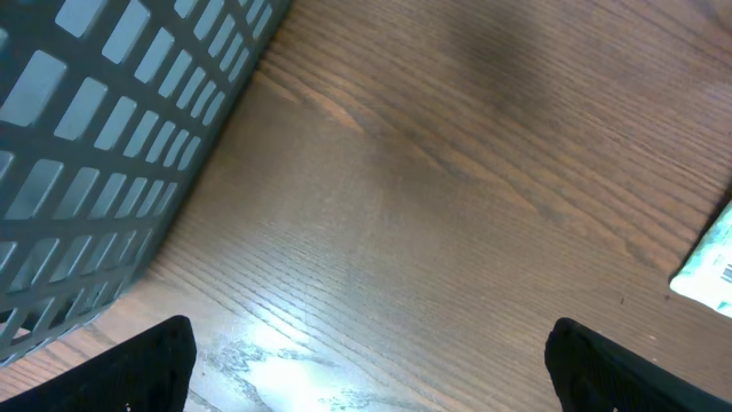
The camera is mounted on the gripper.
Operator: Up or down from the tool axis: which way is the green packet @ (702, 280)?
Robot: Down
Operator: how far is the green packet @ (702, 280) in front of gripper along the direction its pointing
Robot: Around 181 mm
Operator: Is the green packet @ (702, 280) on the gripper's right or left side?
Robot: Right
